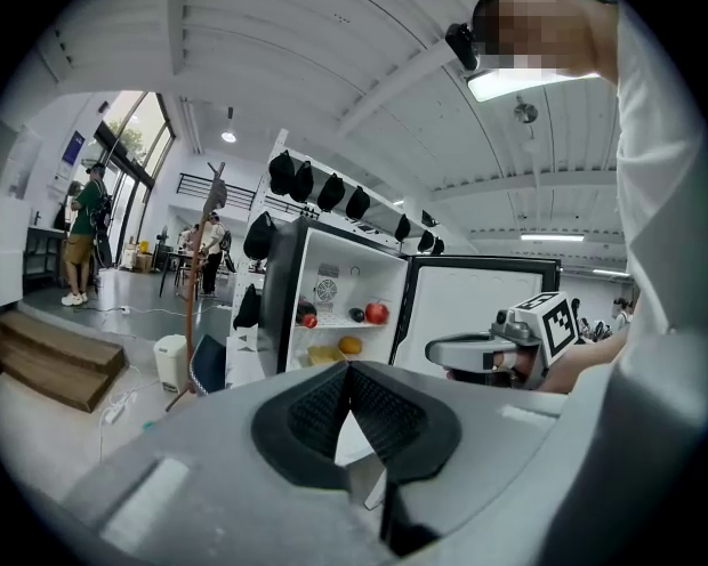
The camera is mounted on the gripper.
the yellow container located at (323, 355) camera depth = 24 in
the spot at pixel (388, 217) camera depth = 69 in
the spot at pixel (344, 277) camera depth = 27 in
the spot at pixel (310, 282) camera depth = 24 in
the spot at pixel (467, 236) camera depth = 161 in
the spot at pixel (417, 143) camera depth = 69 in
